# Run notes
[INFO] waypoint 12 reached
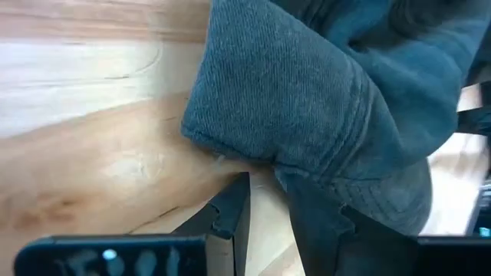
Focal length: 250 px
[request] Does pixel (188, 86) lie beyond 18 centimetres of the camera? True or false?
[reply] false
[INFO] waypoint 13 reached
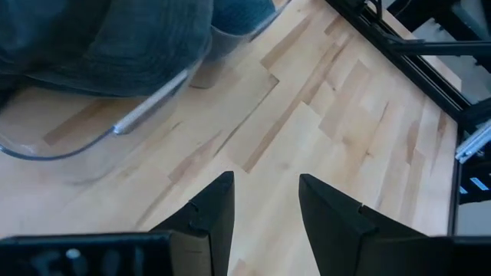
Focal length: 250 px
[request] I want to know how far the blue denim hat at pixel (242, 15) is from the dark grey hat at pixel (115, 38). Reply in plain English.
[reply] The straight-line distance between the blue denim hat at pixel (242, 15) and the dark grey hat at pixel (115, 38) is 12.9 centimetres.
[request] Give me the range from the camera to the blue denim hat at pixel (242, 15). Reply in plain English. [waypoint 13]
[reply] From the lens, the blue denim hat at pixel (242, 15) is about 25.9 centimetres away.
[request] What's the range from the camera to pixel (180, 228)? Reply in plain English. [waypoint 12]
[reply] Judging by eye, pixel (180, 228) is 6.2 centimetres from the camera.
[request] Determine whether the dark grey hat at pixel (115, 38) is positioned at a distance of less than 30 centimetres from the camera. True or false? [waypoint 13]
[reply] true
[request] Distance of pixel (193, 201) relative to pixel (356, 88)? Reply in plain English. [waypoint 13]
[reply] The distance separating pixel (356, 88) and pixel (193, 201) is roughly 44.4 centimetres.
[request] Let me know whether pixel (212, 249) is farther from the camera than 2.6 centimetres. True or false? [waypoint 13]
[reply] true
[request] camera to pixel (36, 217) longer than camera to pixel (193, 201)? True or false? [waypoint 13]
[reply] true
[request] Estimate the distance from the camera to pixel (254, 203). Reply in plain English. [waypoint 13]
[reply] Pixel (254, 203) lies at roughly 28.3 centimetres from the camera.
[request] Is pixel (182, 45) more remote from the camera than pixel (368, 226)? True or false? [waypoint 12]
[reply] true
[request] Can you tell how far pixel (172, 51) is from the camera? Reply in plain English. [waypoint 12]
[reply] Relative to the camera, pixel (172, 51) sits at a depth of 9.3 centimetres.
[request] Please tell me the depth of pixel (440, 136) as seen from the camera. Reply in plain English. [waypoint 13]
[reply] The depth of pixel (440, 136) is 49.7 centimetres.
